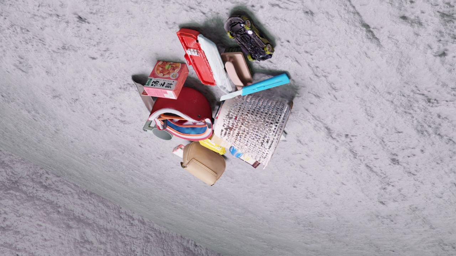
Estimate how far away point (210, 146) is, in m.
1.314
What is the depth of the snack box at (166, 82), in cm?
102.5
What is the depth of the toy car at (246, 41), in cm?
83.3
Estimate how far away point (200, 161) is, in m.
1.391
